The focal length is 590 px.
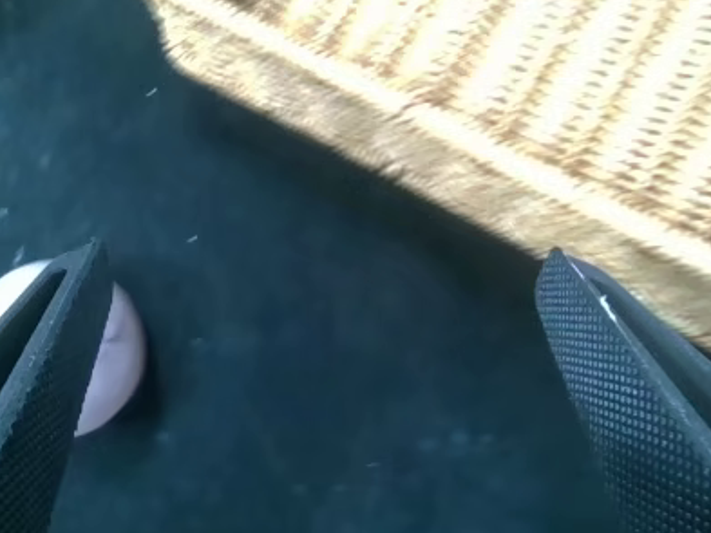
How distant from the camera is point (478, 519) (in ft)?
0.733

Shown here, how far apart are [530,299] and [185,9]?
167 mm

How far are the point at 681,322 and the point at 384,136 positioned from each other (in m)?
0.127

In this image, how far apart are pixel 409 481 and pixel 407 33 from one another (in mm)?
186

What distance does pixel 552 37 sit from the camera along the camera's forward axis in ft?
0.844

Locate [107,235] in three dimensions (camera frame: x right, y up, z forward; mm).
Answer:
(-112, 14, 255)

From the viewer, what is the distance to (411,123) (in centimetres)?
18.8

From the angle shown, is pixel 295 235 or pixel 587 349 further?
pixel 295 235

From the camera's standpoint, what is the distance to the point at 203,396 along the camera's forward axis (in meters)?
0.238

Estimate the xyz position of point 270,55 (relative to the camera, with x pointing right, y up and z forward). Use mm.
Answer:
(-29, 70, 195)

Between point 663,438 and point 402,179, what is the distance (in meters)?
0.173

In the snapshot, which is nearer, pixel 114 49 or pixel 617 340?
pixel 617 340

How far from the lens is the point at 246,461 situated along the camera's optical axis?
0.761 feet

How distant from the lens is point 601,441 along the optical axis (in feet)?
0.349

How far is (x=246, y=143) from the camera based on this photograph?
0.259m

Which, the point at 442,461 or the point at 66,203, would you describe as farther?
the point at 66,203

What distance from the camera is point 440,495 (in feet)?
0.741
